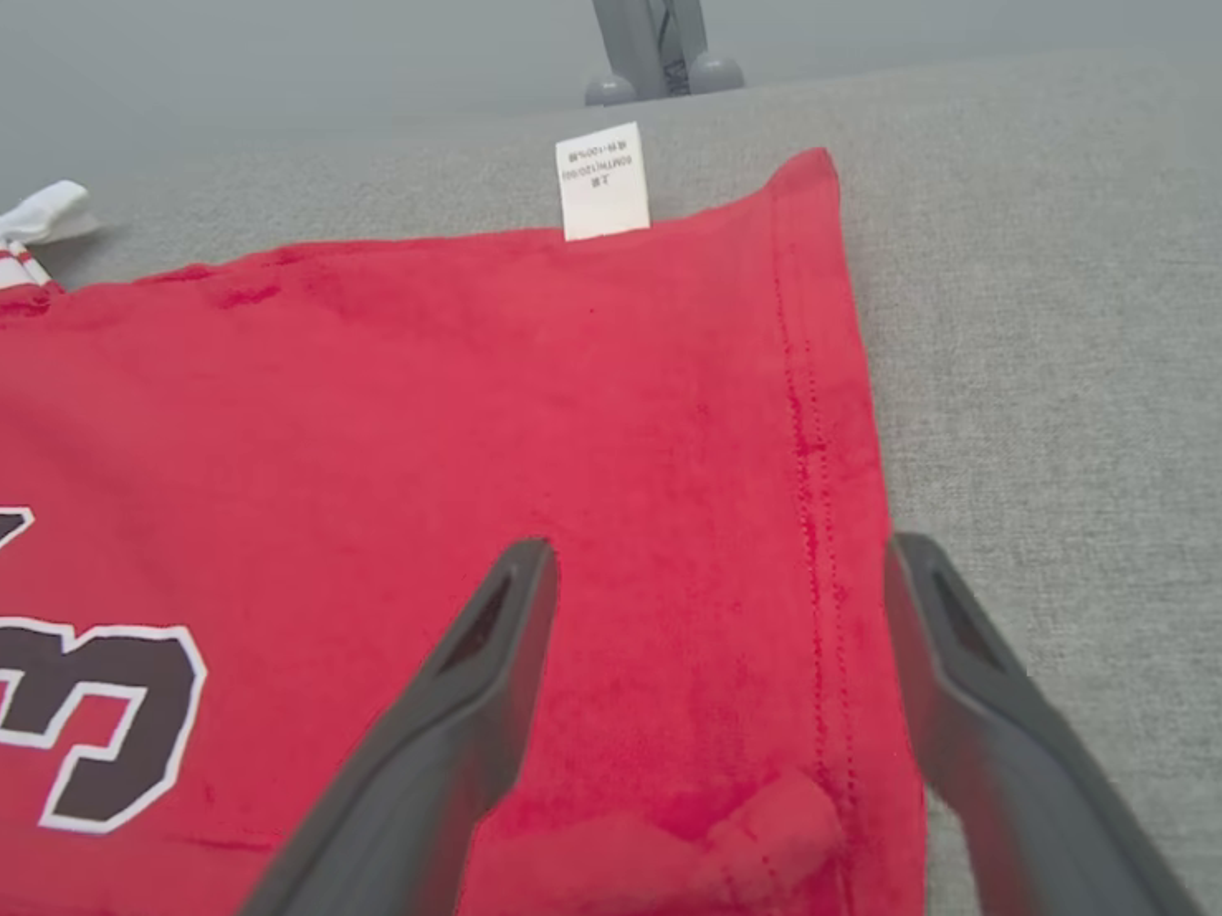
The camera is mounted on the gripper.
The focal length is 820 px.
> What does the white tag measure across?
A gripper closing on the white tag needs an opening of about 24 millimeters.
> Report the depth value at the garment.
Looking through the camera, the garment is about 191 millimeters away.
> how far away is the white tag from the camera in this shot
The depth of the white tag is 231 millimeters.
